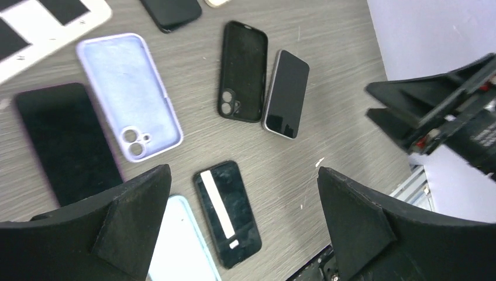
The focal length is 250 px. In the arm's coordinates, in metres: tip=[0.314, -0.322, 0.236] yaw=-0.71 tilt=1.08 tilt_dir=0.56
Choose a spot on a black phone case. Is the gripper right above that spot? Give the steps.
Black phone case: at (247, 112)
Going straight down, the gripper lands at: (166, 173)
Error right in the image ≈ 0.117 m
Error up in the image ≈ 0.094 m
Image right, in the arm's axes = (cos(yaw), sin(yaw)) = (cos(-0.71), sin(-0.71)) = (0.758, -0.652)
Image up, in the arm's axes = (-sin(yaw), cos(yaw)) = (0.652, 0.758)
Move = error right × image right + error up × image up = 0.117 × (0.758, -0.652) + 0.094 × (0.652, 0.758) = (0.150, -0.005) m
Target = tip + move = (0.314, -0.322) + (0.150, -0.005) = (0.464, -0.327) m
Length of the move = √(0.150² + (-0.005)²) = 0.150 m
Lined up (within 0.02 m)? 0.150 ≥ 0.02, so no
